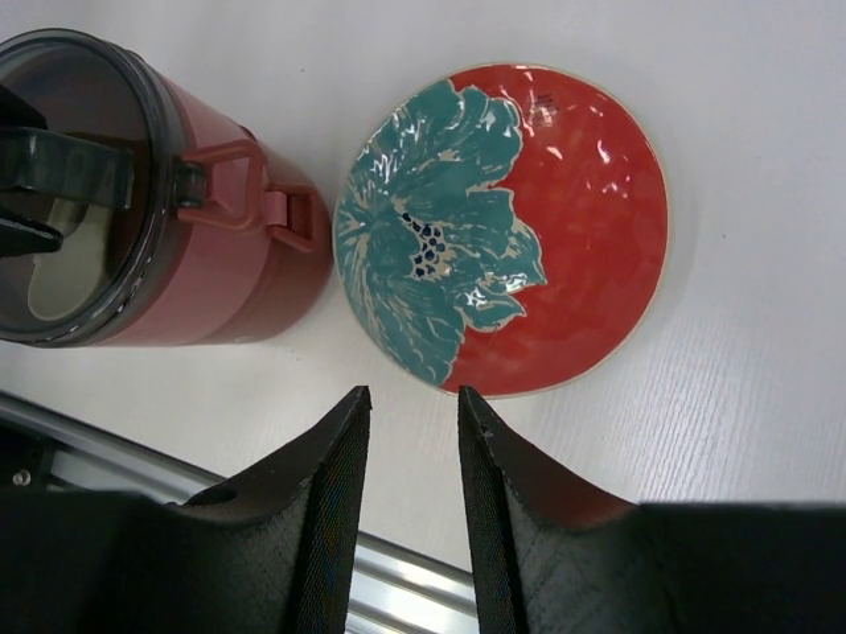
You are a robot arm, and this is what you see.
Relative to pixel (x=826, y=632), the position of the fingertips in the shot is higher.
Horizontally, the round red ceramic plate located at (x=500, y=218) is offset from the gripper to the right.
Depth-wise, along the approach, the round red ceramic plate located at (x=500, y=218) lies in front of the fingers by 19.2 centimetres.
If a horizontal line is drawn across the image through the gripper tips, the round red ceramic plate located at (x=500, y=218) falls above it.
